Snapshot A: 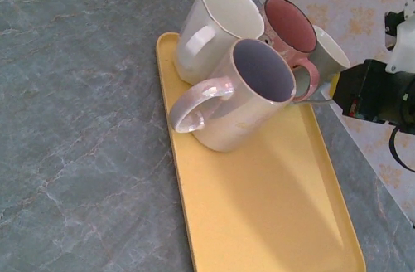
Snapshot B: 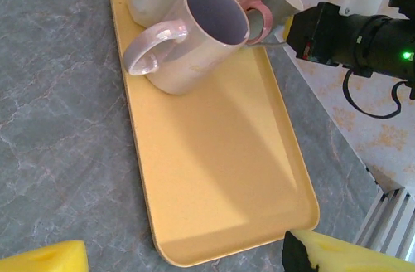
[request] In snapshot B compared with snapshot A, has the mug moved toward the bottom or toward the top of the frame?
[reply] toward the top
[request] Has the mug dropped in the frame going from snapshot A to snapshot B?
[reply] no
